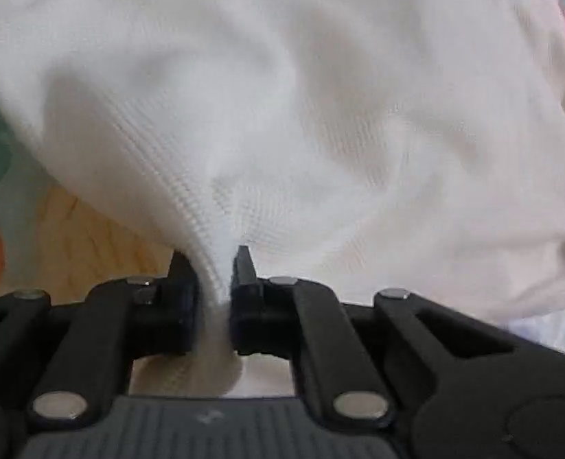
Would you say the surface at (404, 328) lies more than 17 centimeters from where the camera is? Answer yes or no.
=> no
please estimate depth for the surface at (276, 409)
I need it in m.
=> 0.067 meters
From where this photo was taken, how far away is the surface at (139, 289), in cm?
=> 10.2 centimeters
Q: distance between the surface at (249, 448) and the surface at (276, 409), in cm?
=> 0.8 centimeters
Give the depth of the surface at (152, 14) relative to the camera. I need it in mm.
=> 218 millimeters
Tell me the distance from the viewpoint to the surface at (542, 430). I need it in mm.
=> 61 millimeters
